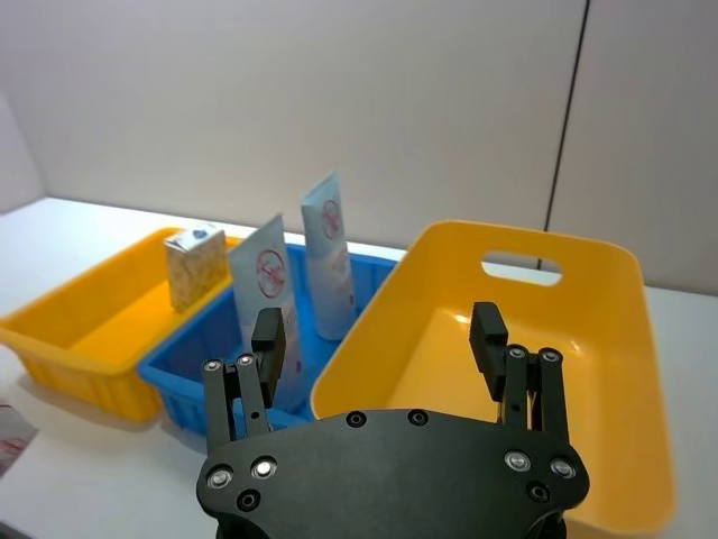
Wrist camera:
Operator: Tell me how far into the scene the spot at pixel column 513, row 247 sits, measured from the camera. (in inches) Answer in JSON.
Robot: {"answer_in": 17}
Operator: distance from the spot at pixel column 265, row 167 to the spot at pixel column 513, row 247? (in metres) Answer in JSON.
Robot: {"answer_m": 0.40}
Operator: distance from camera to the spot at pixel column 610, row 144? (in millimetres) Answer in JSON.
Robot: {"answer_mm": 467}
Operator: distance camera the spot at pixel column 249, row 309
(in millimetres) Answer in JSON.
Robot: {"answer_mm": 325}
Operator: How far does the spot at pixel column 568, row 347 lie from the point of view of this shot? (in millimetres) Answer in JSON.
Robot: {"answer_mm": 432}
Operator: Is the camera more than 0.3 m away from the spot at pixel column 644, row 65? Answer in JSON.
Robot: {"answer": true}
